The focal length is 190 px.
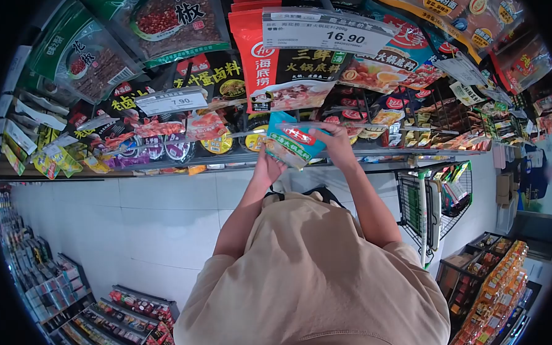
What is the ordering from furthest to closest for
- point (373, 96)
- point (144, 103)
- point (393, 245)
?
point (373, 96) → point (393, 245) → point (144, 103)

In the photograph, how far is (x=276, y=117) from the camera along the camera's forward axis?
0.46 meters

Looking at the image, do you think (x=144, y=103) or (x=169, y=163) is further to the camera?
(x=169, y=163)

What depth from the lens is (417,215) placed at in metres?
0.89

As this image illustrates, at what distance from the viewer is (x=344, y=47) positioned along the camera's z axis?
12.5 centimetres

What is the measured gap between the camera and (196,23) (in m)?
0.15

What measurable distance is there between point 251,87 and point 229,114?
531 millimetres

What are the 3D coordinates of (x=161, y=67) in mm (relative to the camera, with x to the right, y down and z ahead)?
(-201, -181, 249)

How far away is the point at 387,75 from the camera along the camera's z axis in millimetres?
301

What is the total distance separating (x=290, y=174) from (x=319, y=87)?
1.25 meters

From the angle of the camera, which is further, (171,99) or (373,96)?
(373,96)

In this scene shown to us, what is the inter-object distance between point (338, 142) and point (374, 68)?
0.19 meters

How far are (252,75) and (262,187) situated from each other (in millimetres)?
394

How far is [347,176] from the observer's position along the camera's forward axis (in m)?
0.44

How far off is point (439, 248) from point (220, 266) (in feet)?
9.09

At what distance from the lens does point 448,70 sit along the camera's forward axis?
0.396 ft

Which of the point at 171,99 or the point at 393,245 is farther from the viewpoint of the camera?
the point at 393,245

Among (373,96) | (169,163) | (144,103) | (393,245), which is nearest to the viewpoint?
(144,103)

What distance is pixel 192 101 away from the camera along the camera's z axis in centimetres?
20.9

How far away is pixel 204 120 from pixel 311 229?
48.2cm

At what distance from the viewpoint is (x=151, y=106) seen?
200 mm

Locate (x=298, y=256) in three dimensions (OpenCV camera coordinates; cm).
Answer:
(3.4, 13.3, 27.6)

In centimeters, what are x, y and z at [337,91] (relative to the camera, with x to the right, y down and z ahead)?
(18.0, -23.7, 49.7)
